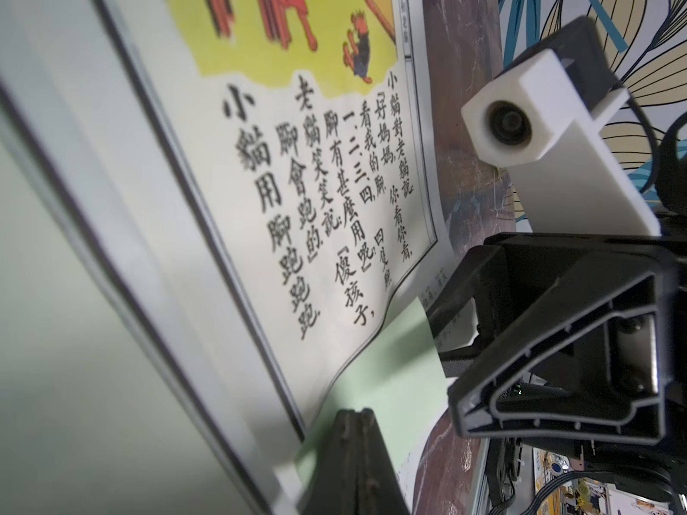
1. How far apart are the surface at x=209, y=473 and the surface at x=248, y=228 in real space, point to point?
5.2 cm
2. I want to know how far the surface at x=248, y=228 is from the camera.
7.1 cm
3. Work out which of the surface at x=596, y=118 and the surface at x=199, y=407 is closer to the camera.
the surface at x=199, y=407
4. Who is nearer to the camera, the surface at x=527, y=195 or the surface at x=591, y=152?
the surface at x=591, y=152
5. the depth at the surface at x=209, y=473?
6.4 cm
